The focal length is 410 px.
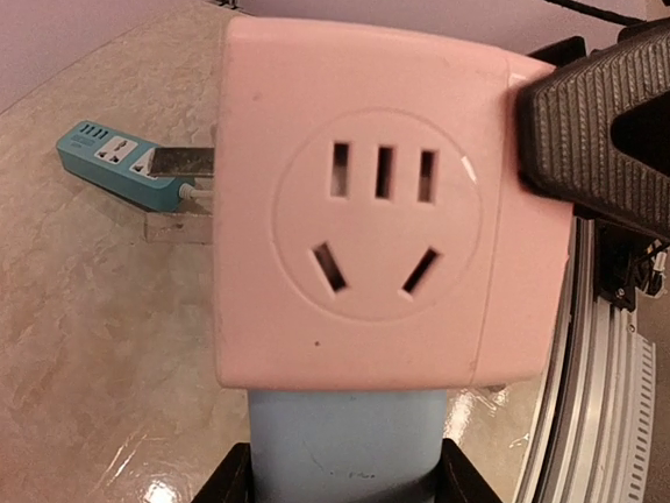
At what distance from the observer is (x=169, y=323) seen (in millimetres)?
308

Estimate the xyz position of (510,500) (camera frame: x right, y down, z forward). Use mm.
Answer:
(146, 206, 278)

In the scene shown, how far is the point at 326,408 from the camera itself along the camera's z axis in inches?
2.83

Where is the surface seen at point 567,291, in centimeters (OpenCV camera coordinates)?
(27.3, 4.7, 43.1)

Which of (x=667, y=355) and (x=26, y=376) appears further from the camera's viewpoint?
(x=667, y=355)

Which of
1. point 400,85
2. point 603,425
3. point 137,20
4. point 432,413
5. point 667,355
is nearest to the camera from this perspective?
point 400,85

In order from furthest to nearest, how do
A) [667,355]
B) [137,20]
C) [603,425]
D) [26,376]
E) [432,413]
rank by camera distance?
[137,20], [667,355], [603,425], [26,376], [432,413]

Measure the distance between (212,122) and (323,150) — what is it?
437 millimetres

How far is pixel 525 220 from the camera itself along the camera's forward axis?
5.9cm

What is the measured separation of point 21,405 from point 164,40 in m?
0.533

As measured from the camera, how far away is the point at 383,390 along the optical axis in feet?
0.211

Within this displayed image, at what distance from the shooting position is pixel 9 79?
0.380m

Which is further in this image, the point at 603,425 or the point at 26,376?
the point at 603,425

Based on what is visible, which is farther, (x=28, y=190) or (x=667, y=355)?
(x=667, y=355)

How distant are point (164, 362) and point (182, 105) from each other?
0.315m

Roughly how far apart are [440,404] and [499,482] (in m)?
0.289

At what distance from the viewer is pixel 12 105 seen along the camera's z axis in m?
0.403

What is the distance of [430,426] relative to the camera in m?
0.075

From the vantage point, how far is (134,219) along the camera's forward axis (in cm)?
35.3

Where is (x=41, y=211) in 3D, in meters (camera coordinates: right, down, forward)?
(-0.290, -0.040, 0.333)

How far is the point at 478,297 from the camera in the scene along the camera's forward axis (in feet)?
0.199

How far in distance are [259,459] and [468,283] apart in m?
0.053

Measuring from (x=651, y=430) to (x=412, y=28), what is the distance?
26.44 inches
